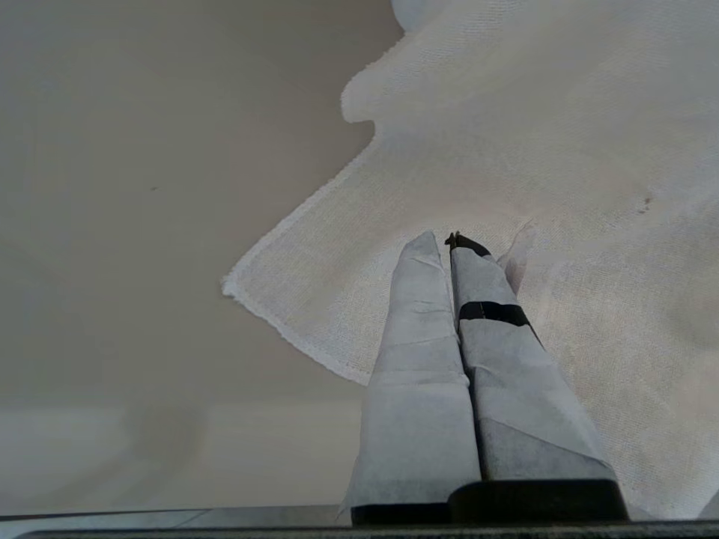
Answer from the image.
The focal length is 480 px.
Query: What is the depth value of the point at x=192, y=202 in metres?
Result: ~0.245 m.
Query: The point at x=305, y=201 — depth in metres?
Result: ~0.236 m.
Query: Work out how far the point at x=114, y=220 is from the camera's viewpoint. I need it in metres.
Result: ~0.251 m.
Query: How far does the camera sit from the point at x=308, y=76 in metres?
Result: ~0.228 m.
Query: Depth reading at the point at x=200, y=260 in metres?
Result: ~0.246 m.
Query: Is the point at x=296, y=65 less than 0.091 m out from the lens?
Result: No.
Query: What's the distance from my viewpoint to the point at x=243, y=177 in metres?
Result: ~0.240 m.
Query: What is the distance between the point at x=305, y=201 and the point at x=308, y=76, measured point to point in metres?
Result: ~0.058 m.
